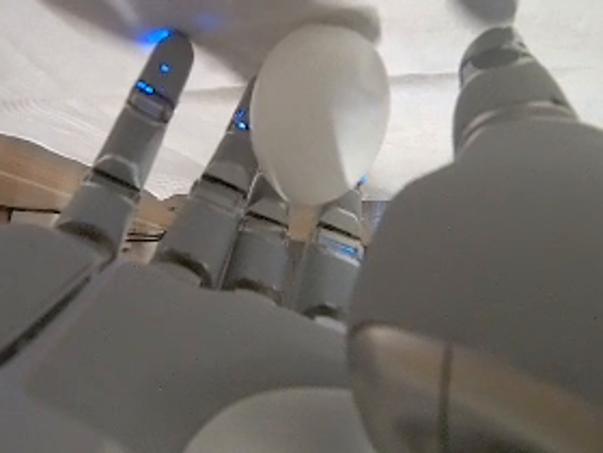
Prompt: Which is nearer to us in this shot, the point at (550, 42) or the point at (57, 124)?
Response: the point at (550, 42)

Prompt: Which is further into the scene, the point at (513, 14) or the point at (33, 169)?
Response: the point at (33, 169)

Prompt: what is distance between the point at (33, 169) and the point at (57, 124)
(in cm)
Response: 15.1 centimeters

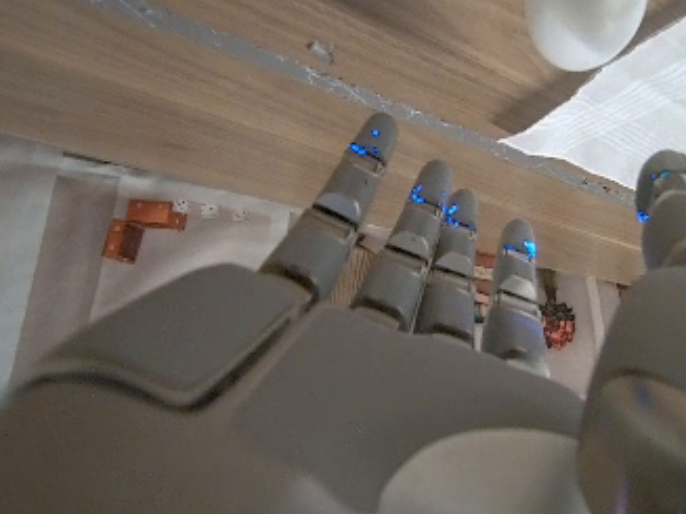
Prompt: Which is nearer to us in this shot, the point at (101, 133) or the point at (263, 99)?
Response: the point at (263, 99)

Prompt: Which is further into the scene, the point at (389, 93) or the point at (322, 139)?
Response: the point at (322, 139)

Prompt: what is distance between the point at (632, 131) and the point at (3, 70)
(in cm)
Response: 39.0 centimeters

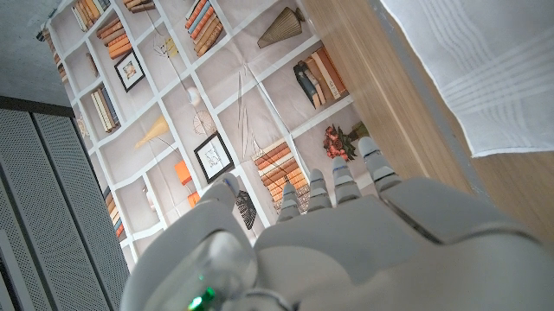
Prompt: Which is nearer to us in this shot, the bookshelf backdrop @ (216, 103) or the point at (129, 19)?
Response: the bookshelf backdrop @ (216, 103)

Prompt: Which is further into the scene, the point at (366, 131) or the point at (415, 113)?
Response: the point at (366, 131)

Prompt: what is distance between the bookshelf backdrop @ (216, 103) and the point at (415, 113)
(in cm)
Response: 46.9 centimeters

